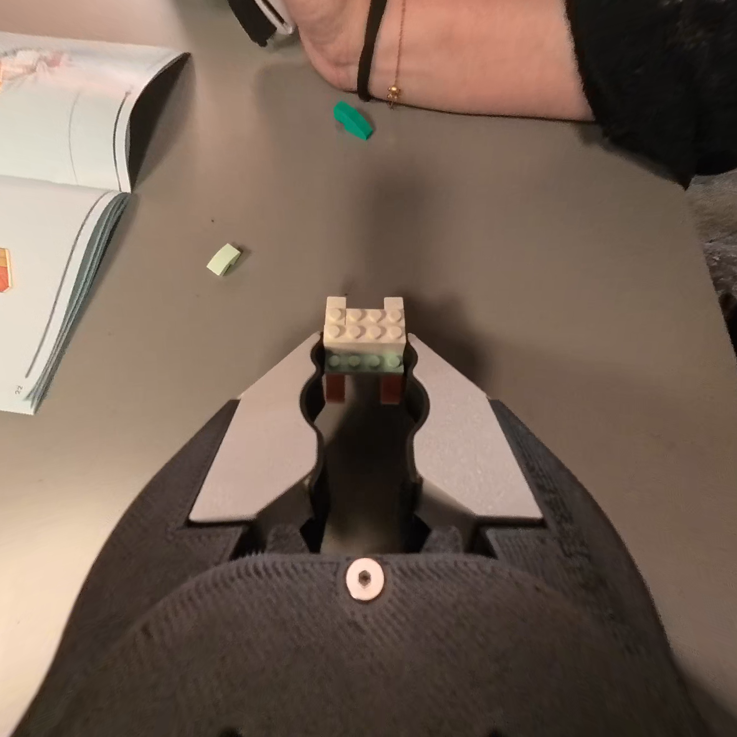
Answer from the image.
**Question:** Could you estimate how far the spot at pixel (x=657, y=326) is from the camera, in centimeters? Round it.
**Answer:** 16 cm

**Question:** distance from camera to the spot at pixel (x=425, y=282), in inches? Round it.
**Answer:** 6 in

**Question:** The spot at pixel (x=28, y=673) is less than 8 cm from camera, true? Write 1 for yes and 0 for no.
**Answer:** 0

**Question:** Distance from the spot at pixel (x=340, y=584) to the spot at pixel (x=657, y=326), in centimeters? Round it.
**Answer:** 20 cm

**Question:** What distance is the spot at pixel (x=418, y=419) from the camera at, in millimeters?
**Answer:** 105 mm

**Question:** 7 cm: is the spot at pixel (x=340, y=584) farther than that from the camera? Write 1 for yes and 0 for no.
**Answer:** 0

